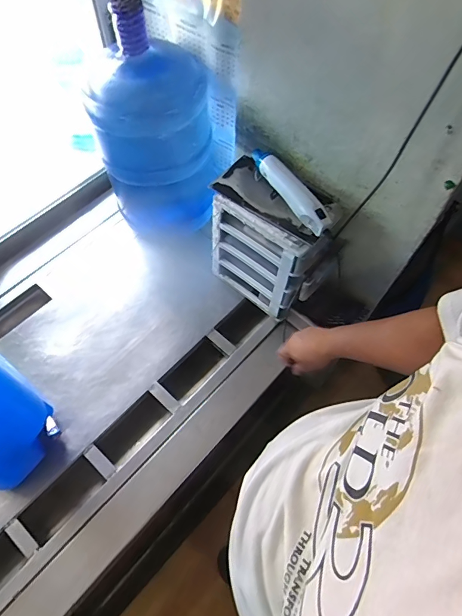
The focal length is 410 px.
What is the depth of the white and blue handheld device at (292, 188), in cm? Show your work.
Endpoints: (255, 150), (325, 231)
Real size ≈ 20.4 cm
Size in the image = √((325 − 255)² + (231 − 150)²) = 107 px
Depth = focal length × real size / size in the image = 410 × 20.4 / 107 = 78.2 cm
